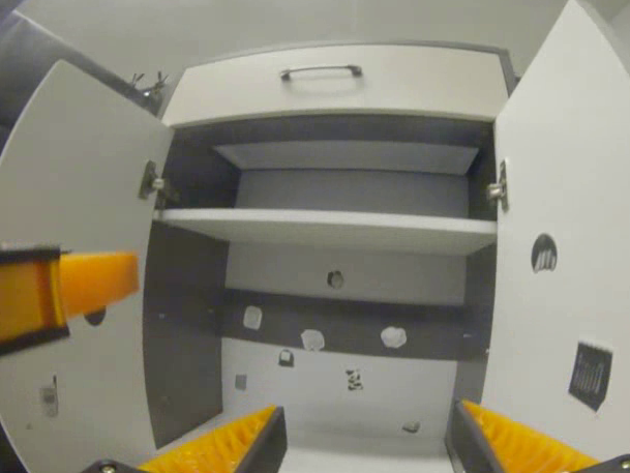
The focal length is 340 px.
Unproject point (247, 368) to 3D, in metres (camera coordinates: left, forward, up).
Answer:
(0.145, 0.622, -0.299)

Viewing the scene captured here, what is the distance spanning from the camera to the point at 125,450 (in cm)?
32.3

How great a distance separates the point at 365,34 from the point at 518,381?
1.739m

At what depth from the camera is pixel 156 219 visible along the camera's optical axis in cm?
46.7

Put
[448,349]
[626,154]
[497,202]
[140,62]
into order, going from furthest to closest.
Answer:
[140,62] → [448,349] → [497,202] → [626,154]

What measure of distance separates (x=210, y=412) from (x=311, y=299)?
34.3cm

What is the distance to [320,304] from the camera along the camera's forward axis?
0.619m

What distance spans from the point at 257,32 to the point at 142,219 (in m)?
1.684

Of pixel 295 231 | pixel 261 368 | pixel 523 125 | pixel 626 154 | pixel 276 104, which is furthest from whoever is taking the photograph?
pixel 261 368

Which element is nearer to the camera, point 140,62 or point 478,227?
point 478,227

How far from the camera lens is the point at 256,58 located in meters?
0.460

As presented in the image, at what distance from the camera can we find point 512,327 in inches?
10.08

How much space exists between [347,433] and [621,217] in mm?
627

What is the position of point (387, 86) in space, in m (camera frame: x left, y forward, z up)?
(-0.085, 0.389, 0.224)

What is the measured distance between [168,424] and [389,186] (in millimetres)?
631

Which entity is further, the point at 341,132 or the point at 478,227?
the point at 341,132

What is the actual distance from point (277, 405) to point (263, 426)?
558 millimetres

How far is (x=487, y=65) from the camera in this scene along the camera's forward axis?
37.3 centimetres

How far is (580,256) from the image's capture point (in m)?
0.159

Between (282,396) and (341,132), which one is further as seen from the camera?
(282,396)

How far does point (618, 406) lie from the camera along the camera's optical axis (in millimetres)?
89

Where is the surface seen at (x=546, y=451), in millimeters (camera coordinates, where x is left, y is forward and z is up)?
(-76, 69, -82)

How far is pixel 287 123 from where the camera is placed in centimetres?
43.4
